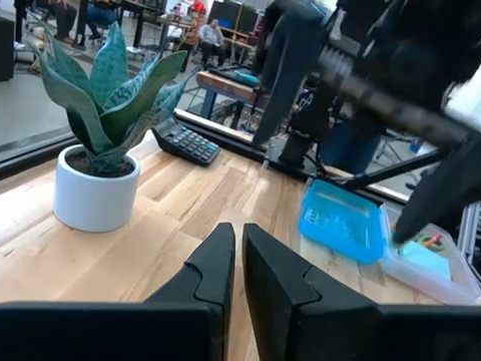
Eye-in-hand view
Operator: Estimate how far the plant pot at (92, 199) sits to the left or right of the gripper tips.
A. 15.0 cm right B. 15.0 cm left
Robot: B
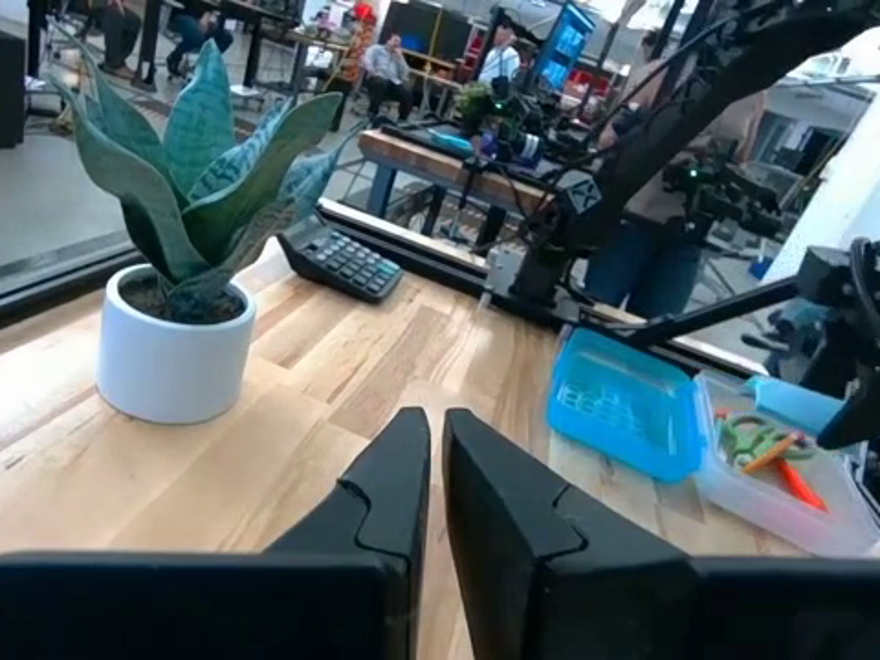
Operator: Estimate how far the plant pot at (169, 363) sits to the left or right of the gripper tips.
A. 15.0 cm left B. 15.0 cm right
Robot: A
